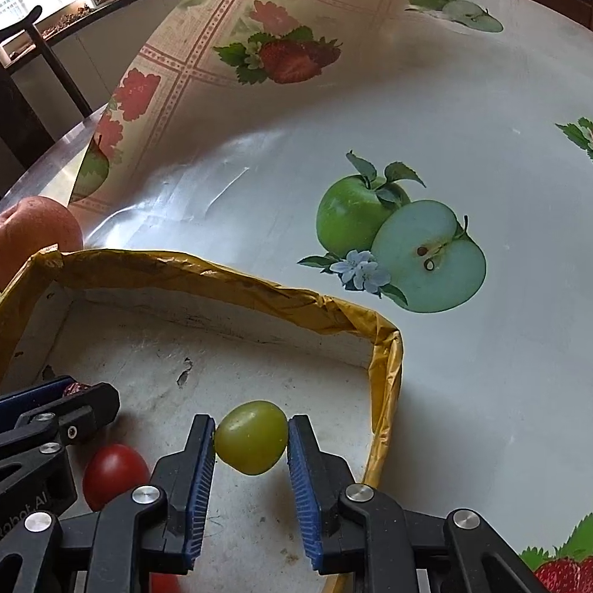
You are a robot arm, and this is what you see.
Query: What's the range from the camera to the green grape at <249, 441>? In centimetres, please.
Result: 11.1 centimeters
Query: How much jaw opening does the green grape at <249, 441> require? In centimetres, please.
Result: 2.2 centimeters
